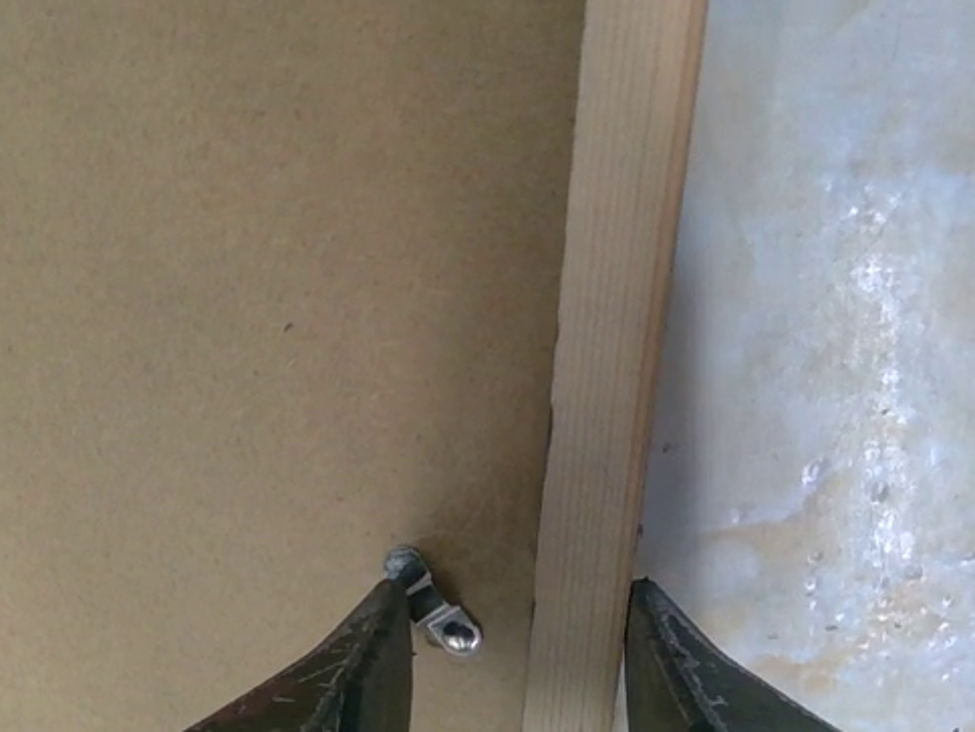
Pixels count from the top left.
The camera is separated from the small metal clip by six inches.
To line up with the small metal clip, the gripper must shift left.
